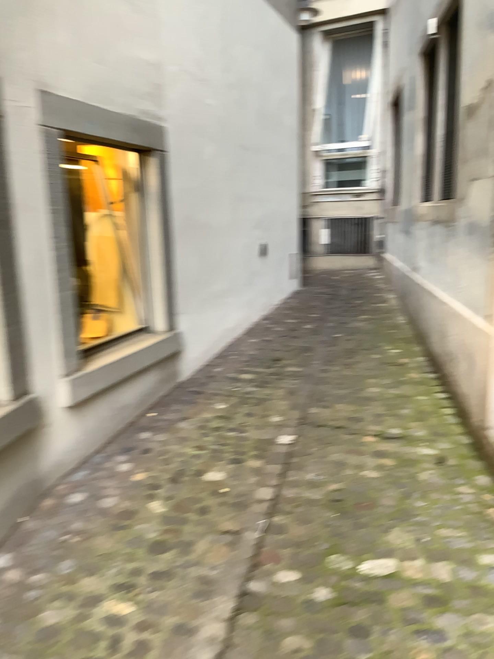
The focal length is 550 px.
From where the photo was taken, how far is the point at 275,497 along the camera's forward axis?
2488 millimetres

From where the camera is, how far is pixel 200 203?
4.28 metres

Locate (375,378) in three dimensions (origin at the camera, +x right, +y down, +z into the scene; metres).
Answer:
(0.91, 0.39, 3.84)

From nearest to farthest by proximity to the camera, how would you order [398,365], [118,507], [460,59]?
[118,507]
[460,59]
[398,365]

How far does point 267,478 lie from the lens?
263 cm

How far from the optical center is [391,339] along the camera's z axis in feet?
15.2

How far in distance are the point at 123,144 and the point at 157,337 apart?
123 cm

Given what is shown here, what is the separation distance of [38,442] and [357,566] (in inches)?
59.5

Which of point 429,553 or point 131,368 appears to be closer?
point 429,553

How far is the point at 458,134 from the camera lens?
3.01m

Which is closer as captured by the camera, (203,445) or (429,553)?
(429,553)

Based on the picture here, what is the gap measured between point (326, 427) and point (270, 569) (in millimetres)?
1196

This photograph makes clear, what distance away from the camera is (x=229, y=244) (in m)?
4.84

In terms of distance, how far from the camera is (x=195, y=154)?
163 inches

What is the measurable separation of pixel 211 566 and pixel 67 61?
7.71ft

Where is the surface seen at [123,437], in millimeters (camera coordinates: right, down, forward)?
(-677, 638, 3041)

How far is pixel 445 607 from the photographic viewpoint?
1.84 m

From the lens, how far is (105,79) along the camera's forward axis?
116 inches

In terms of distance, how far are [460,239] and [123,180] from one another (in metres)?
2.05

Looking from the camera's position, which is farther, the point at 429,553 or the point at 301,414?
the point at 301,414

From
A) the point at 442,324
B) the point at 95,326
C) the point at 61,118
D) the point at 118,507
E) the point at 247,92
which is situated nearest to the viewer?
the point at 118,507

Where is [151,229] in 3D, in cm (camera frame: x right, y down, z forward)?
(-62, -61, 362)

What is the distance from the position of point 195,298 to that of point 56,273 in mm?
1701
